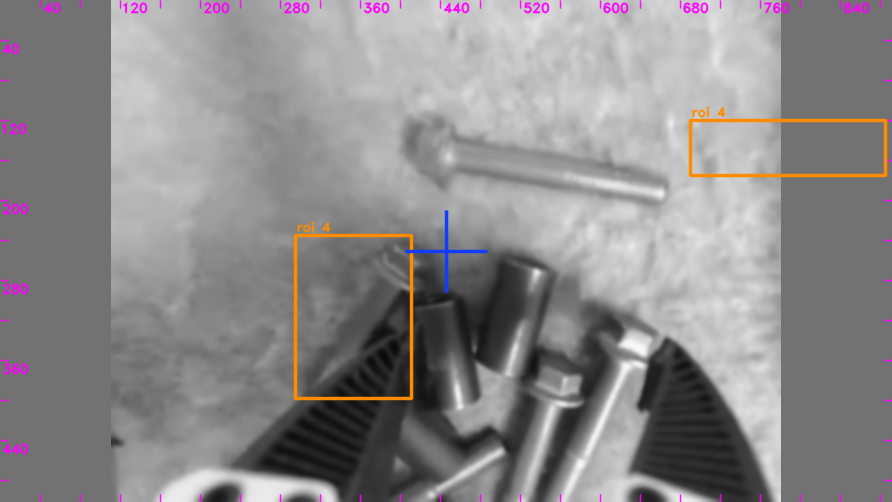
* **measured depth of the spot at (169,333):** 0.179 metres
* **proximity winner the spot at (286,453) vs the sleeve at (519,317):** The spot at (286,453)
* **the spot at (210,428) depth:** 0.179 metres
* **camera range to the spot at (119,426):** 0.187 metres
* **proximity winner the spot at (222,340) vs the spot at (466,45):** The spot at (466,45)
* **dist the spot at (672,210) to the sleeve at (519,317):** 0.055 metres
